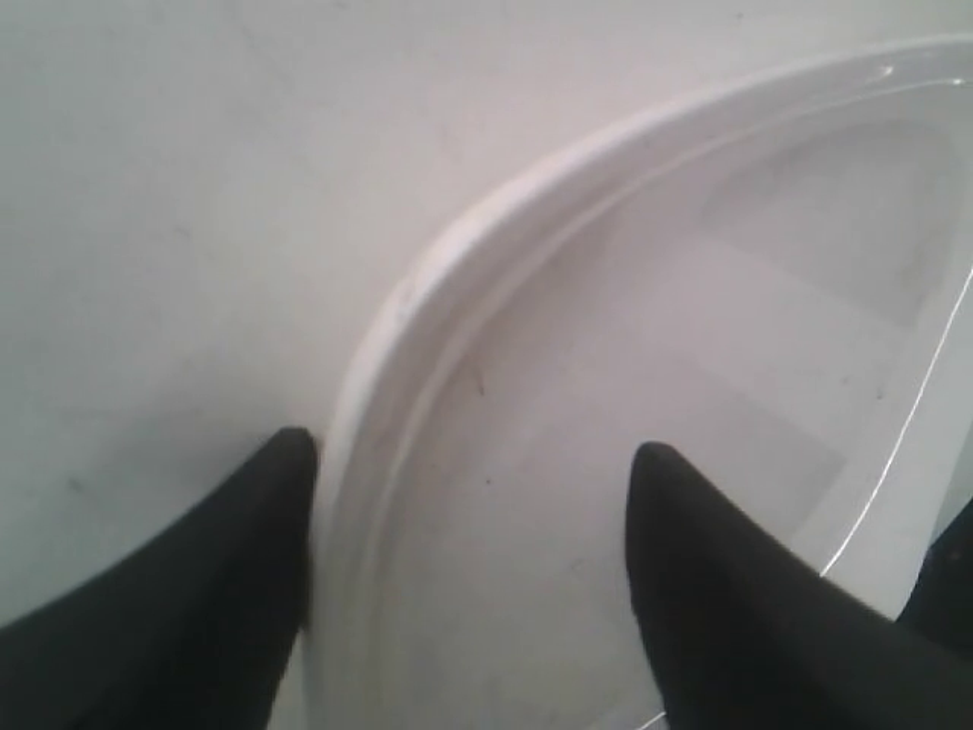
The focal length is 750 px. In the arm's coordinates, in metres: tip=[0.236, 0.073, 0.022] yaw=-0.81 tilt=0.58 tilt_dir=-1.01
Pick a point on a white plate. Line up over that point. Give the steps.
White plate: at (727, 280)
Where the gripper would land: (420, 463)
Gap right in the picture ≈ 0.077 m
Gap up in the picture ≈ 0.020 m
Picture right, in the arm's axes = (cos(yaw), sin(yaw)) = (cos(-0.81), sin(-0.81)) = (0.689, -0.724)
Picture up, in the arm's axes = (-sin(yaw), cos(yaw)) = (0.724, 0.689)
Move = gap right · picture right + gap up · picture up = 0.077 · (0.689, -0.724) + 0.020 · (0.724, 0.689) = (0.068, -0.042) m
New position = tip + move = (0.236, 0.073) + (0.068, -0.042) = (0.304, 0.031) m
Length of the move = √(0.068² + (-0.042)²) = 0.080 m
Already lined up (within 0.02 m)? 0.080 ≥ 0.02, so no
